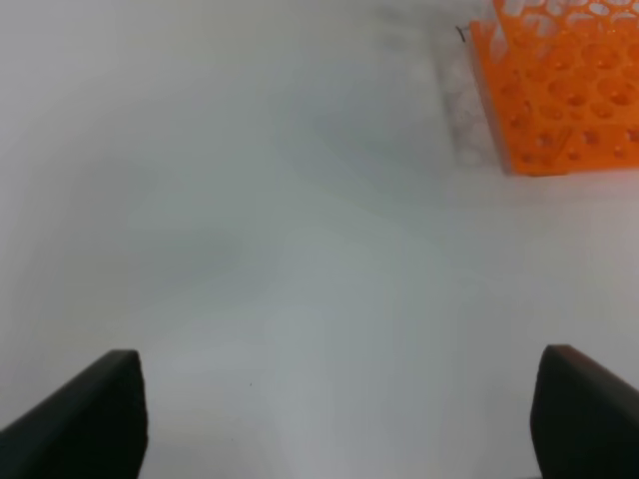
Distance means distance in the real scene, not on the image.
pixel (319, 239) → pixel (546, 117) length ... 18.4 centimeters.
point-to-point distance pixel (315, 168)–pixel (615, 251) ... 21.8 centimeters.
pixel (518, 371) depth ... 36.4 centimeters.
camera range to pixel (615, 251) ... 42.2 centimeters.
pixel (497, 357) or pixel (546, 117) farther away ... Pixel (546, 117).
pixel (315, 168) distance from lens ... 44.4 centimeters.
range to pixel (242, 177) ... 43.5 centimeters.
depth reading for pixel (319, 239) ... 40.8 centimeters.
